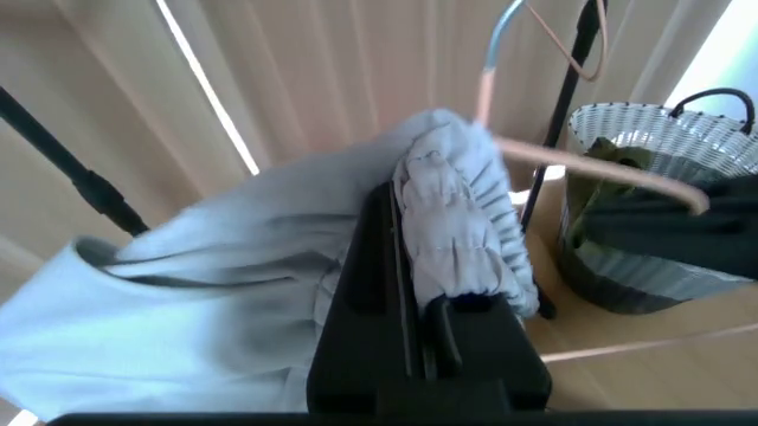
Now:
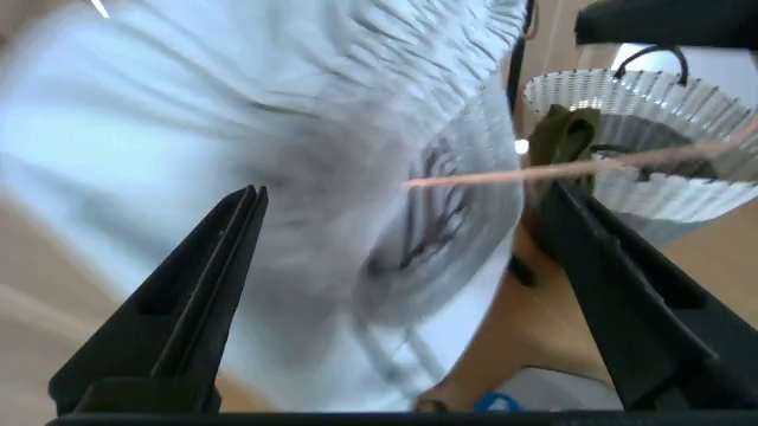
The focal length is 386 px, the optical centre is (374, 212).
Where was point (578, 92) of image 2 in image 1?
[628, 126]
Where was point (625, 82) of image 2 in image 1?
[682, 122]
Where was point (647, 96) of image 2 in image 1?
[703, 139]
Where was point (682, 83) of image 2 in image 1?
[745, 131]
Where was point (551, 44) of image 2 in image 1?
[605, 72]
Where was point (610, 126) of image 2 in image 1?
[658, 163]
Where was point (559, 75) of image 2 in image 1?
[610, 106]
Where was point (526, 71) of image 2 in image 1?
[575, 97]
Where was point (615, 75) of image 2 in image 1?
[671, 113]
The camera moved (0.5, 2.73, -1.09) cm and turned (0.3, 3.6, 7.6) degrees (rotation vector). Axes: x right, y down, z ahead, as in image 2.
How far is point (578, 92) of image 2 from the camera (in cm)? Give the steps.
In image 1: (628, 126)
Lens distortion: small
Without the rotation = (628, 126) rotated by (-0.3, -3.6, -7.6) degrees = (582, 101)
Shift in y = 101 - 92 = 9 px, too small to triangulate
Depth ≈ 98.9 cm
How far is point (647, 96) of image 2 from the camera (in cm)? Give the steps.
In image 1: (703, 139)
Lens distortion: small
Without the rotation = (703, 139) rotated by (-0.3, -3.6, -7.6) degrees = (651, 105)
Shift in y = 105 - 96 = 9 px, too small to triangulate
Depth ≈ 95.0 cm
